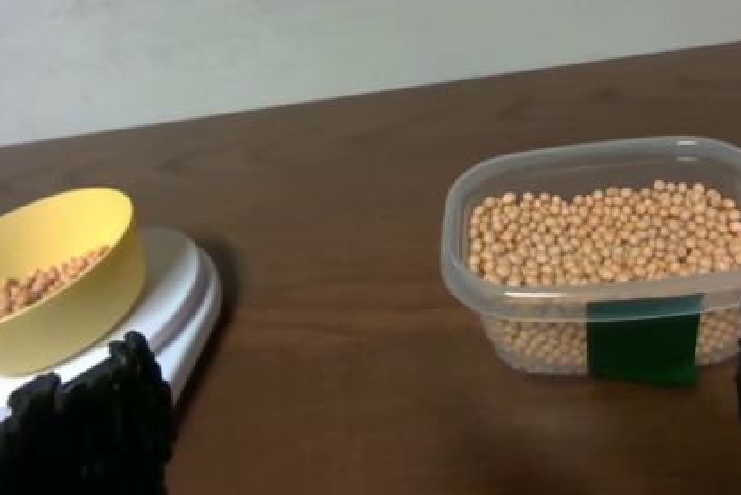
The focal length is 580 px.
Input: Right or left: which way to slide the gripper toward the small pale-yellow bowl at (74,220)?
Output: left
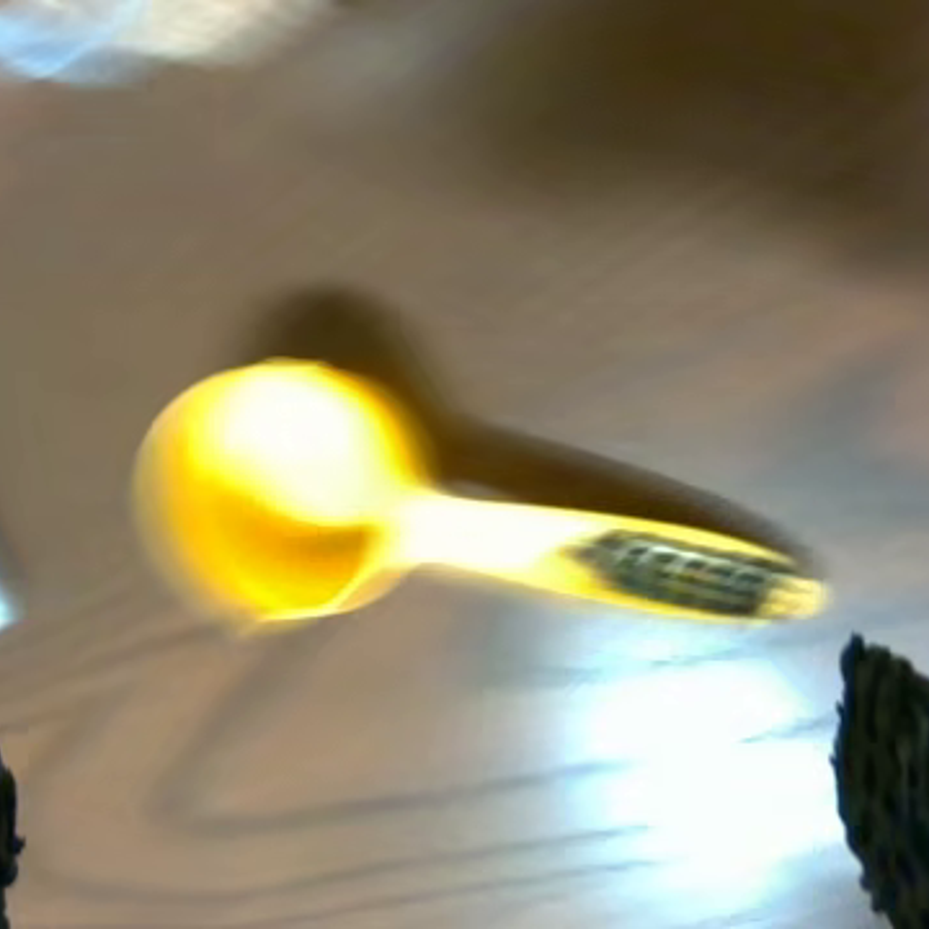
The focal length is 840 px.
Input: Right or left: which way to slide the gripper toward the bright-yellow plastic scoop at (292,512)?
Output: left
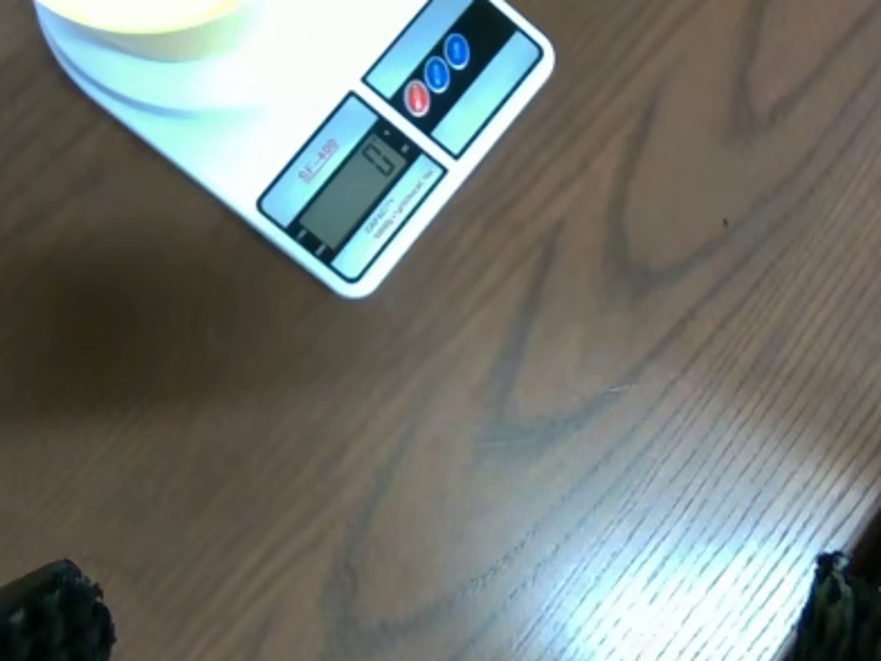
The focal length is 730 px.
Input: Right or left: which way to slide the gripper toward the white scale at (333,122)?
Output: left
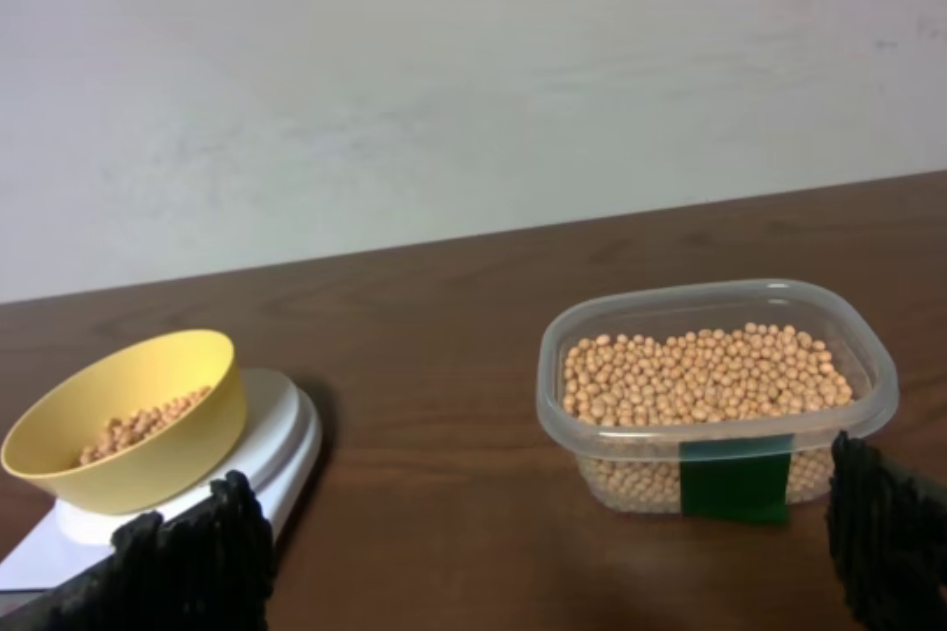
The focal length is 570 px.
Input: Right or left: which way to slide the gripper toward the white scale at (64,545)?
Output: left
